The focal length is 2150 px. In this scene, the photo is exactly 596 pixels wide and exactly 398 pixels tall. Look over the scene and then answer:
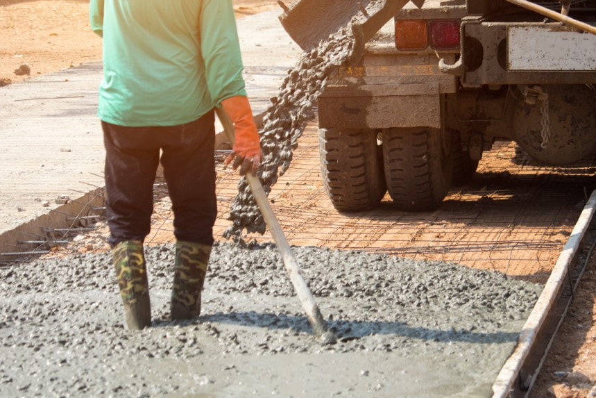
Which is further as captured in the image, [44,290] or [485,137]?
[485,137]

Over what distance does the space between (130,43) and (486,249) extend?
4.08 metres

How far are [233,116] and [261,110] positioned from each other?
37.0 feet

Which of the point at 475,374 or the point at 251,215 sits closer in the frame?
the point at 475,374

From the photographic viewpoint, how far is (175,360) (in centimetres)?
791

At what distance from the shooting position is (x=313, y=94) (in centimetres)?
1222

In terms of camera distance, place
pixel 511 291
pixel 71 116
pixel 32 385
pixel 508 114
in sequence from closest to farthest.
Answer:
pixel 32 385 < pixel 511 291 < pixel 508 114 < pixel 71 116

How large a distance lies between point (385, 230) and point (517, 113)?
1.22m

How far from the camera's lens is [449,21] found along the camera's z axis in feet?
42.0

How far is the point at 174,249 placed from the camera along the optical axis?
36.9 feet

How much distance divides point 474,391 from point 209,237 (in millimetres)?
2005

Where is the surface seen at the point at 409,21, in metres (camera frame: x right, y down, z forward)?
(0.66, -1.05, 12.79)

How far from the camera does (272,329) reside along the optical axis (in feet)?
27.9

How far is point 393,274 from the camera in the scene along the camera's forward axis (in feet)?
33.2

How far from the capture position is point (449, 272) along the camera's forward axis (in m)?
10.3

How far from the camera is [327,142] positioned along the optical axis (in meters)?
13.6

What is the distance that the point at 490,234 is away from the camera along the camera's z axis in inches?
499

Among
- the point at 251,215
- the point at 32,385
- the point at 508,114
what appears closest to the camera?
the point at 32,385

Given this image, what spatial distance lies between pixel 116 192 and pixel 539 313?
1.79 meters

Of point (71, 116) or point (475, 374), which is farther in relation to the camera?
point (71, 116)

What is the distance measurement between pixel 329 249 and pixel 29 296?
2034mm

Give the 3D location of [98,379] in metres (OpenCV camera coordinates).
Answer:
(-0.70, 0.64, 7.62)

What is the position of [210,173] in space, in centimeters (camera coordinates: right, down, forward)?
(-36, -10, 896)
